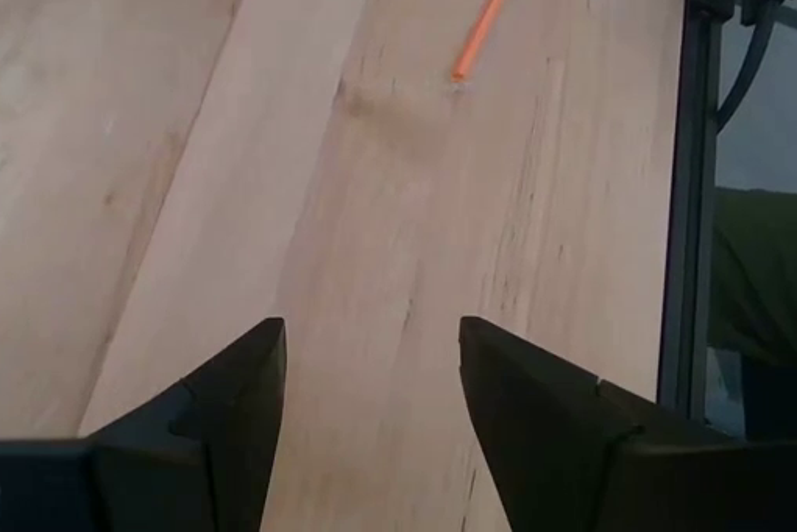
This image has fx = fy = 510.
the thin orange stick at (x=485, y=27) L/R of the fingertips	right
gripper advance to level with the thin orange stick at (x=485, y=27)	0.145 m
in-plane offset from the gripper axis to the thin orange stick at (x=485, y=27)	0.057 m to the right and 0.074 m up
